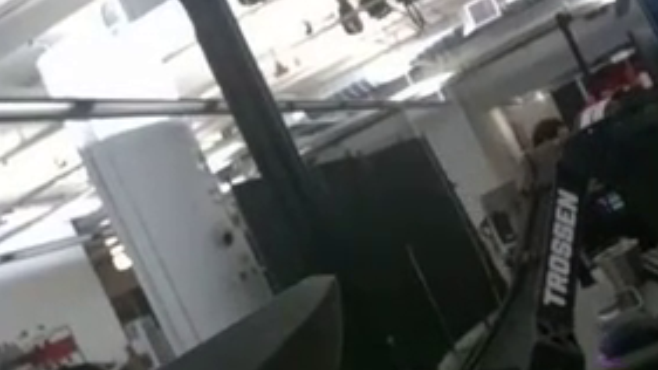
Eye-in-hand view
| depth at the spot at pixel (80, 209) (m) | 5.255 |
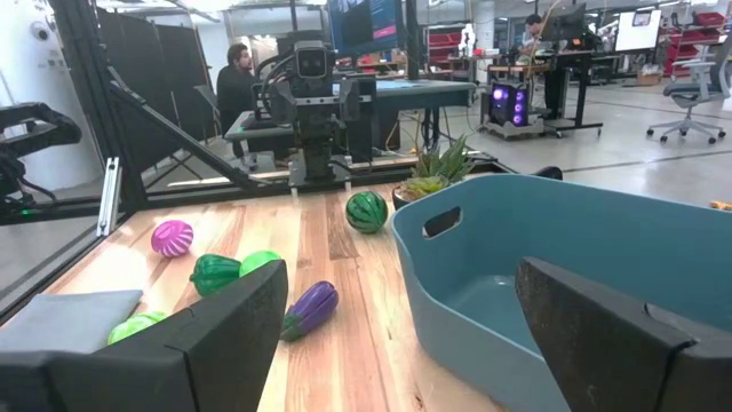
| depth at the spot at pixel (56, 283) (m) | 0.483 |
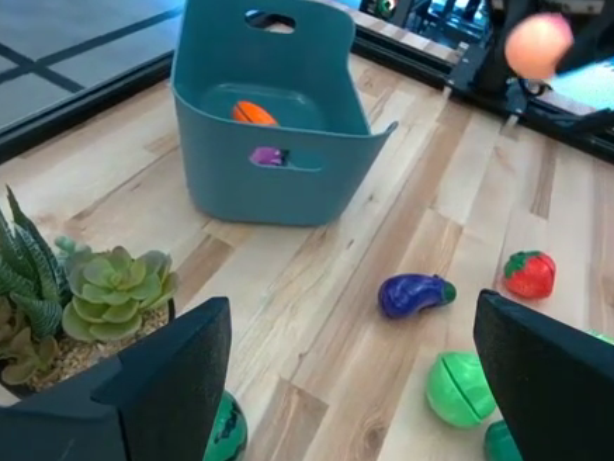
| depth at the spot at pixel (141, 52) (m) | 2.334 |
